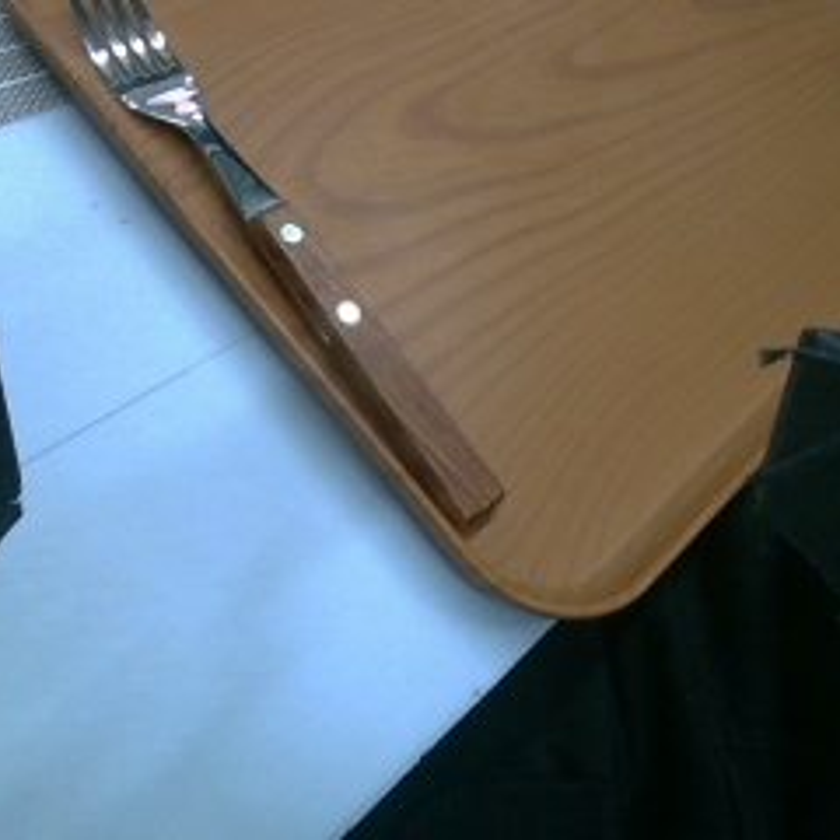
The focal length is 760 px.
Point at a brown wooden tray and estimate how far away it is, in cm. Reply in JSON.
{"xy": [610, 183], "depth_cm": 26.1}
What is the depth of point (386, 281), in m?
0.219
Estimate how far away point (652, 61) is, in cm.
29.7
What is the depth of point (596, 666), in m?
0.189
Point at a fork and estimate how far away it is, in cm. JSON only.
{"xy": [131, 57], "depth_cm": 22.5}
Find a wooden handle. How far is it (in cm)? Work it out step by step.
Position in the image: (414, 425)
Edges: (260, 217), (485, 517)
Apparent size = √((485 − 260)² + (517 − 217)²) = 375 px
Actual size ≈ 10.0 cm
Depth = focal length × actual size ÷ apparent size = 760 × 10.0 ÷ 375 = 20.3 cm
